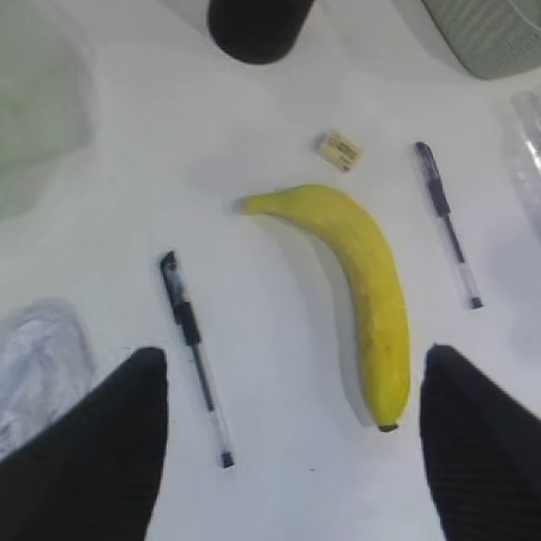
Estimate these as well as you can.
Q1. The banana @ [362, 277]: left or right of the hand?
A1. Right

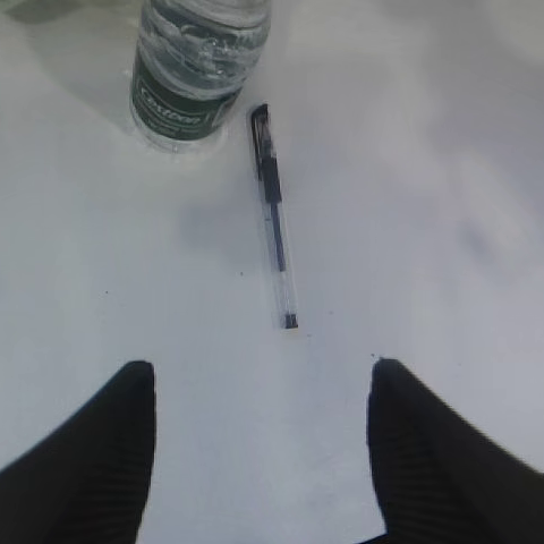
Q2. The bottle: left or right of the hand?
A2. Left

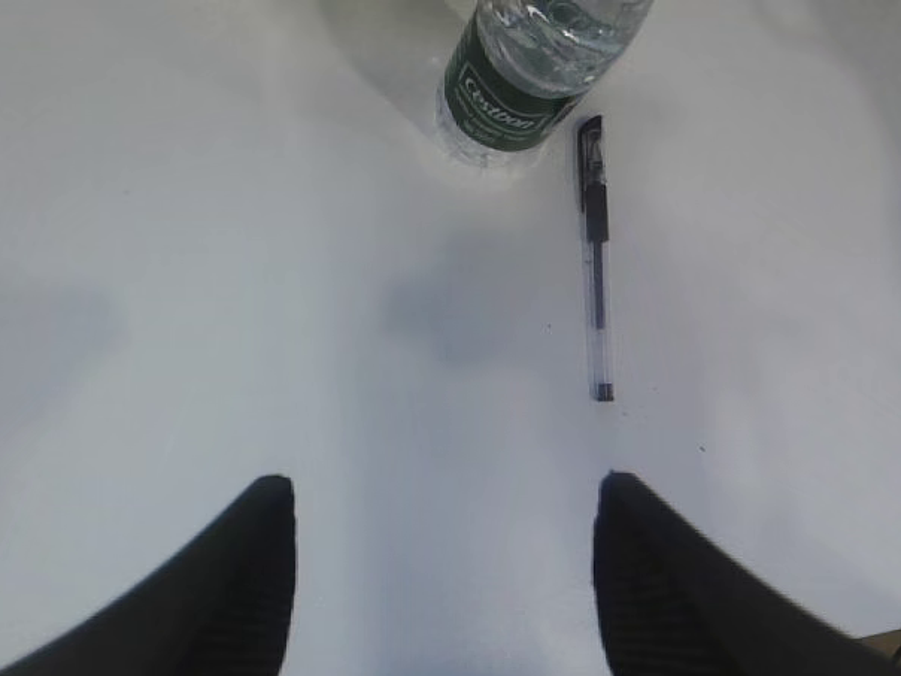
Q3. The bottle @ [537, 67]: left or right of the hand?
A3. Right

